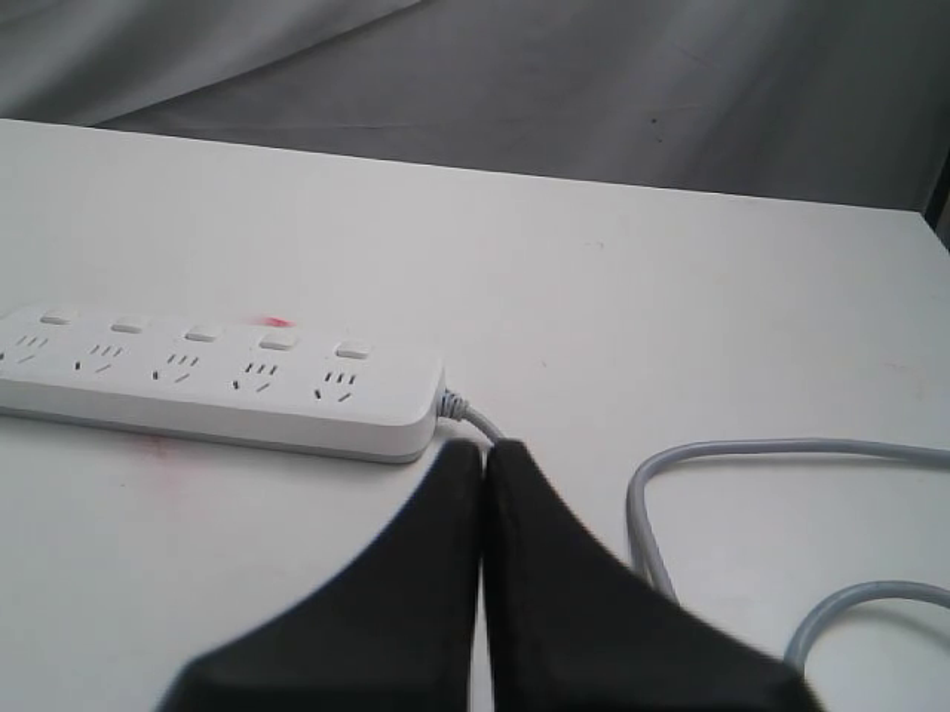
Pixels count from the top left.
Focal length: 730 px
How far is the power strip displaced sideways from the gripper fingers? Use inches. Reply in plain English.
Approximately 5.0 in left.
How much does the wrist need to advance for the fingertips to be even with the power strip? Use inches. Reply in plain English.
9.8 in or so.
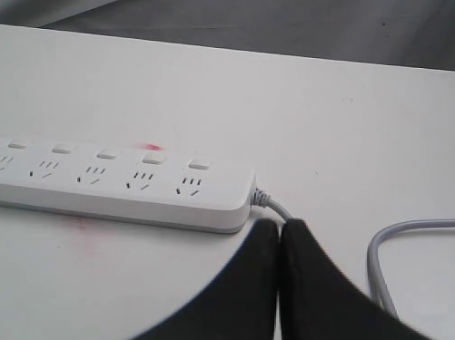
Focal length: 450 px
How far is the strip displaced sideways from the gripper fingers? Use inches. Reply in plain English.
Approximately 5.0 in left.
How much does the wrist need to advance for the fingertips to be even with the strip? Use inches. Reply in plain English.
9.7 in or so.
